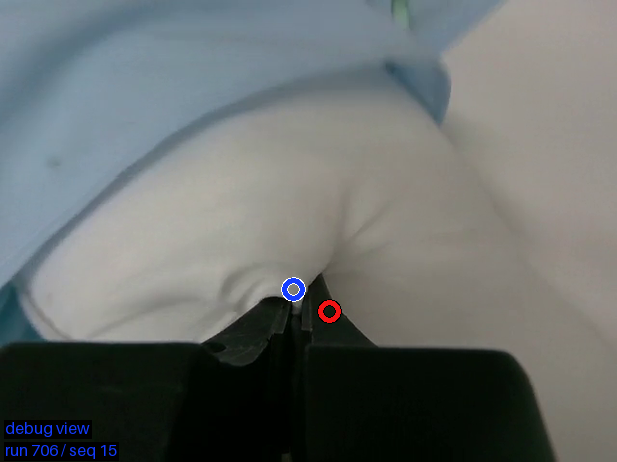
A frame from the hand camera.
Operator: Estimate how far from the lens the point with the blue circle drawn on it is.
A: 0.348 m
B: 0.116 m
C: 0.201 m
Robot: B
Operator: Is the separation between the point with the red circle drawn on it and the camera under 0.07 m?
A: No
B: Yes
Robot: A
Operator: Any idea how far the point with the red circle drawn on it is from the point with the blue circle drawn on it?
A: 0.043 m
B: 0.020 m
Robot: B
